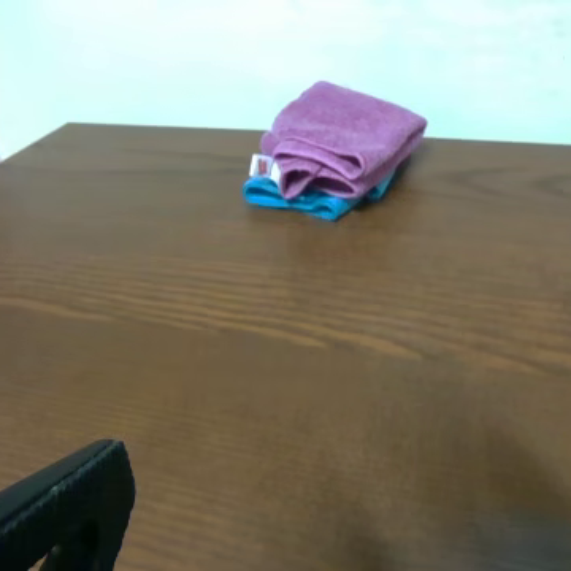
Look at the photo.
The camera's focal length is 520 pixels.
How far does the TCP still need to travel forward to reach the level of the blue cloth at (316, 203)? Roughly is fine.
38 cm
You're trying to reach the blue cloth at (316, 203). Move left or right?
left
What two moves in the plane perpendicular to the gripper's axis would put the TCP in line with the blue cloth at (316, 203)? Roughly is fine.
4 cm left, 6 cm down
